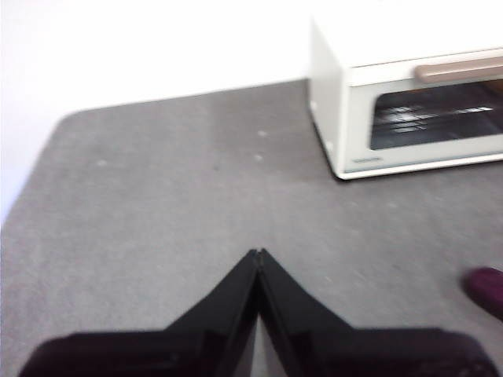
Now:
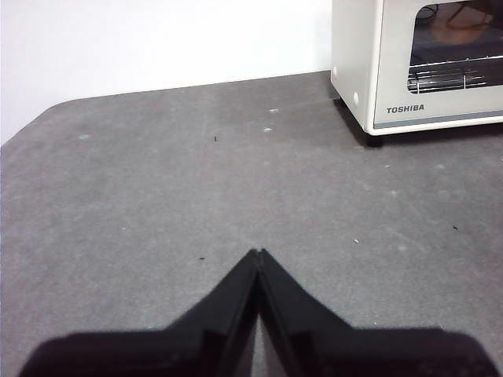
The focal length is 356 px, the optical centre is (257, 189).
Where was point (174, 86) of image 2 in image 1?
[170, 96]
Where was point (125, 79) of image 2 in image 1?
[124, 92]
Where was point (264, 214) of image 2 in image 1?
hidden
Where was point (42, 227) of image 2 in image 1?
[92, 265]
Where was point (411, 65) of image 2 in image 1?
[371, 133]
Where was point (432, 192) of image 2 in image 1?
[383, 232]
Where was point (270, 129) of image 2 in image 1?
[261, 158]
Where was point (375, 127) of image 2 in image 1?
[345, 172]
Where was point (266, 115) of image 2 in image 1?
[256, 139]
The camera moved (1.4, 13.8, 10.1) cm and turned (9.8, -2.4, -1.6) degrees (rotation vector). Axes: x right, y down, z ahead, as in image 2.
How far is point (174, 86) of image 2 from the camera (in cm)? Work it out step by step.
In image 1: (170, 96)
Lens distortion: small
With the camera's turn undone = (170, 96) rotated by (-9.8, 2.4, 1.6) degrees = (190, 157)
Disparity in y = 157 − 86 = 71 px
Pixels from centre = 157 − 189 = -32 px
Depth = (focal length × move down − pixels from centre × move ahead) ÷ disparity = (356 × 13.8 − (-32) × 10.1) ÷ 71 = (4912.8 − (-323.2)) ÷ 71 = 5236 ÷ 71 = 73.7 cm
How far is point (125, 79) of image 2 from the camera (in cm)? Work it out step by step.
In image 1: (124, 92)
Lens distortion: small
With the camera's turn undone = (124, 92) rotated by (-9.8, 2.4, 1.6) degrees = (146, 153)
Disparity in y = 153 − 79 = 74 px
Pixels from centre = 153 − 189 = -36 px
Depth = (focal length × move down − pixels from centre × move ahead) ÷ disparity = (356 × 13.8 − (-36) × 10.1) ÷ 74 = (4912.8 − (-363.6)) ÷ 74 = 5276.4 ÷ 74 = 71.3 cm
